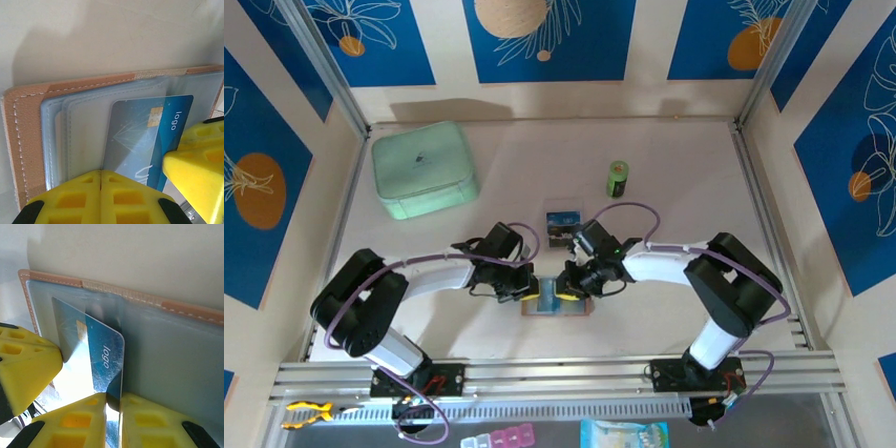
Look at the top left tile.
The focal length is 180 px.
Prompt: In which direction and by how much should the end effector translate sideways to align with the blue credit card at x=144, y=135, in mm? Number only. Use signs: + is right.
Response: +22

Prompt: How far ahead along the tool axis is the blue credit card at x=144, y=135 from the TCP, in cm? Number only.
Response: 1.1

